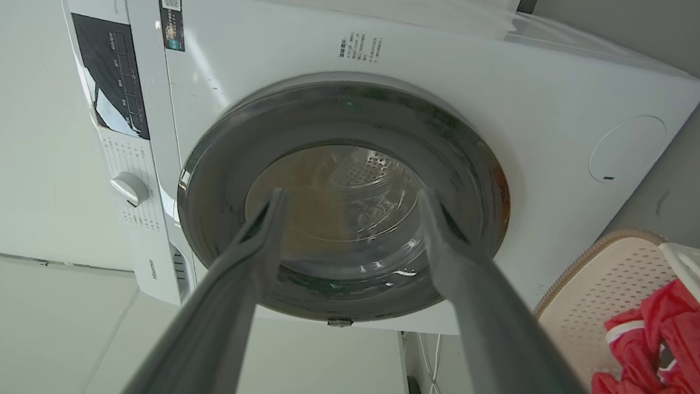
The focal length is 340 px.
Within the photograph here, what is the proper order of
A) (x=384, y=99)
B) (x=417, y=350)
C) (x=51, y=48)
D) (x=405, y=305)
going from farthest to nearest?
(x=417, y=350)
(x=51, y=48)
(x=405, y=305)
(x=384, y=99)

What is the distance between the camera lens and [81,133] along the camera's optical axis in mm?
1017

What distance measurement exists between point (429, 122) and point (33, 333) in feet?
5.036

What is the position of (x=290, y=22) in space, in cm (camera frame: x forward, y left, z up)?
(36.1, 6.7, 19.2)

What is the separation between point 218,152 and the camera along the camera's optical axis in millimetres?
405

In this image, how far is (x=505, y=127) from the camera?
0.445 meters

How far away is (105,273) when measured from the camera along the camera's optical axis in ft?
4.479

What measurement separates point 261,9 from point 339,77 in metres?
0.110

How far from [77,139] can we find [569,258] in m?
1.356

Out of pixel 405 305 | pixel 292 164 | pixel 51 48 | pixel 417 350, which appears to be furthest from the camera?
pixel 417 350

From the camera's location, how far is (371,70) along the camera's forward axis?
1.294ft

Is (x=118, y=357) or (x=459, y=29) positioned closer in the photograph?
(x=459, y=29)

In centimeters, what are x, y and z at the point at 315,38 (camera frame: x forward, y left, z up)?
(37.1, 4.0, 17.9)

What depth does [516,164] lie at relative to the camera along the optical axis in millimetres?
481

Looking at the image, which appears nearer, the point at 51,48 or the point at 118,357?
the point at 51,48

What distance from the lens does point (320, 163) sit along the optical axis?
0.510 metres

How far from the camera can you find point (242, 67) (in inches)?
15.37

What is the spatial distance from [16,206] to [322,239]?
1295 millimetres

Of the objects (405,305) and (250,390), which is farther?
(250,390)

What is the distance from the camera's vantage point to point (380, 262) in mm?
647

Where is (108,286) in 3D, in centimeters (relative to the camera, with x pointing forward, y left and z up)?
(132.3, 95.8, -35.6)

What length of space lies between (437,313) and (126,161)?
62.4cm

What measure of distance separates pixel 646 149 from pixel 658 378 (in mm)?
304
